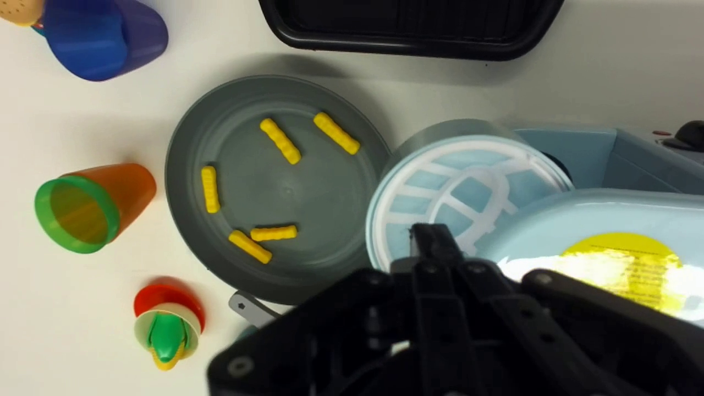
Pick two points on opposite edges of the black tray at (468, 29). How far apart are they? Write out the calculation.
Actual span: about 23.2 cm
Edge pixels: (273, 30), (546, 30)
Apparent span = 546 - 273 = 273 px
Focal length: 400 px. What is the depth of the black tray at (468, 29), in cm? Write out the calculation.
Depth = focal length * actual span / apparent span = 400 * 23.2 / 273 = 34.0 cm
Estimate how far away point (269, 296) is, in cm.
46.1
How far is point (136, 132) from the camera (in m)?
0.45
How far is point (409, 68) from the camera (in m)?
0.38
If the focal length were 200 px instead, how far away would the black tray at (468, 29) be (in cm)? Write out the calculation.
Depth = focal length * actual span / apparent span = 200 * 23.2 / 273 = 17.0 cm
